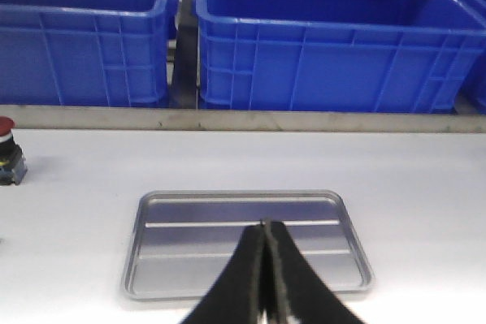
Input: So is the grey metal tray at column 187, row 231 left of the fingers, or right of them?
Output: left
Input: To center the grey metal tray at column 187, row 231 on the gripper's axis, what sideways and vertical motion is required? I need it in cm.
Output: 8 centimetres to the left, 17 centimetres down
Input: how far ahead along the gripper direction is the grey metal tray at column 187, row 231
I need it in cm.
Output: 27 centimetres
